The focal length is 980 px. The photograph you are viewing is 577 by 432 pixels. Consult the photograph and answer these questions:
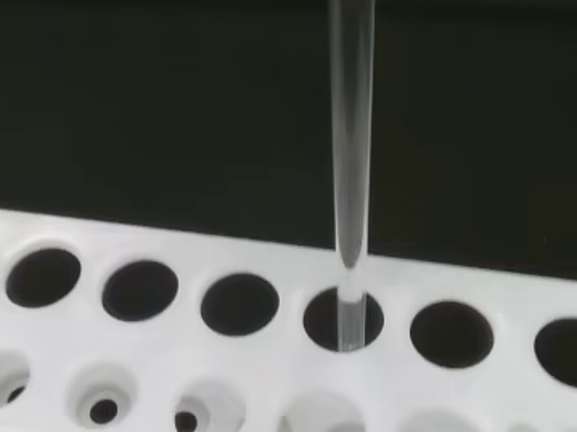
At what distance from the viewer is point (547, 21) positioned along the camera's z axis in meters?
0.454

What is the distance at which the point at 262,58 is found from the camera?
452 mm

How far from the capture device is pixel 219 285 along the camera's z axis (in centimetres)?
27.3

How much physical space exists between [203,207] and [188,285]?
0.131 meters

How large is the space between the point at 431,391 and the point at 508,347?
2.3cm

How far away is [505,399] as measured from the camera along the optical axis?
0.245 m

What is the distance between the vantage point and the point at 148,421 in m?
0.248

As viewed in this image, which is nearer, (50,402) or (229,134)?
(50,402)

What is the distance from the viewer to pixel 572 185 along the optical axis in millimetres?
396

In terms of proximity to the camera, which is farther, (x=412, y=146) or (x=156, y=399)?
(x=412, y=146)

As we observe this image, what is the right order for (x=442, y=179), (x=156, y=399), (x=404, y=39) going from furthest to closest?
1. (x=404, y=39)
2. (x=442, y=179)
3. (x=156, y=399)

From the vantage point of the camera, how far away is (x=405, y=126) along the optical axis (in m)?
0.421

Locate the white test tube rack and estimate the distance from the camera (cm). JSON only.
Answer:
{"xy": [238, 415], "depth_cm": 25.7}

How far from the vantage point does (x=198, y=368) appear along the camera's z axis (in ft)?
0.838

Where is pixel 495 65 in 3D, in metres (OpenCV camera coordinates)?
(0.093, -0.068, 0.440)

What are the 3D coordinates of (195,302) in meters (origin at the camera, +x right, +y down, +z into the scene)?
(-0.025, 0.024, 0.267)

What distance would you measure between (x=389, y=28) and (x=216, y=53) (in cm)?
8.3

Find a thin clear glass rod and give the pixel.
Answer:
[352, 127]

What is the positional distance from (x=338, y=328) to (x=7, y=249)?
0.098 metres
